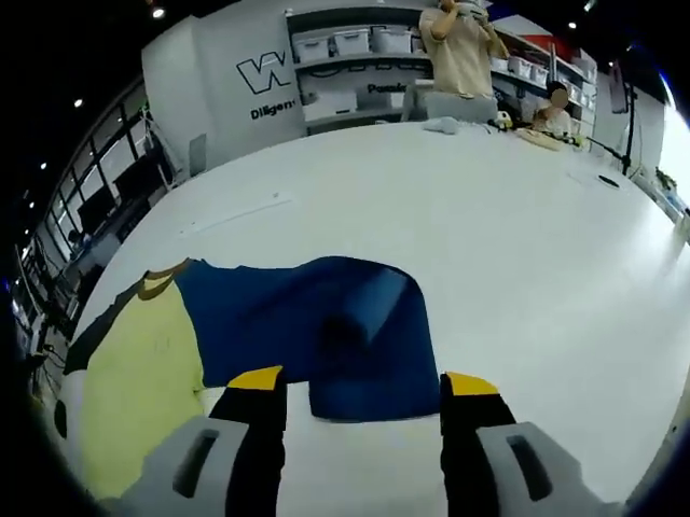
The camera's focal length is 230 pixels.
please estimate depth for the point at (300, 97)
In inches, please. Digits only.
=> 71.9
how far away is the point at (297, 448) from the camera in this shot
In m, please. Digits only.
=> 0.114
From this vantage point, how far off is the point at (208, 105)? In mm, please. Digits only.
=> 1483
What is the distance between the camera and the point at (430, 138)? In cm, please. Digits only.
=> 57.2
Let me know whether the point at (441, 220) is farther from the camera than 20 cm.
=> yep
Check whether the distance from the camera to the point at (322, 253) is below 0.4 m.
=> yep
